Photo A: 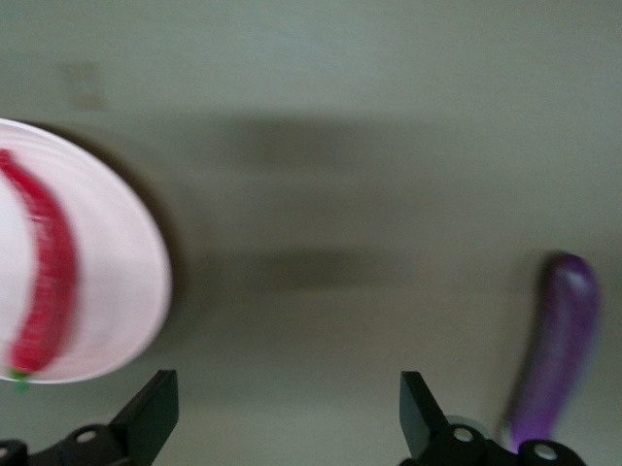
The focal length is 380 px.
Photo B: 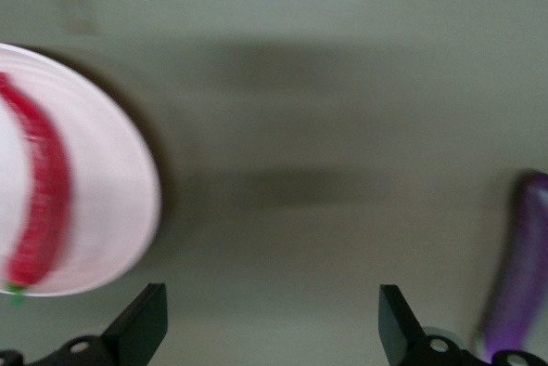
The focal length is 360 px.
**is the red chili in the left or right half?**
Left

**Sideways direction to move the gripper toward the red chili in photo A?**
Left

